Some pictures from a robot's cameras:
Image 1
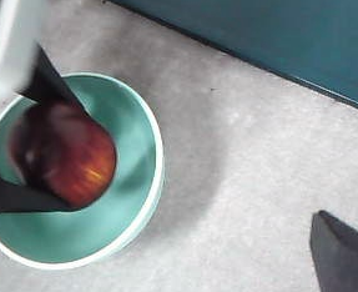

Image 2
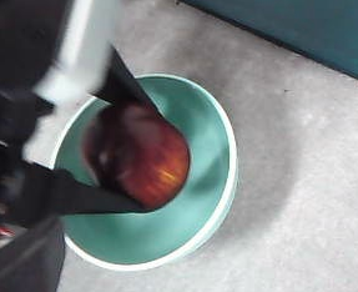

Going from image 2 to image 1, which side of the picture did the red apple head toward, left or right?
Left
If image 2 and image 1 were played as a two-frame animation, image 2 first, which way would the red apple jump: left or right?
Left
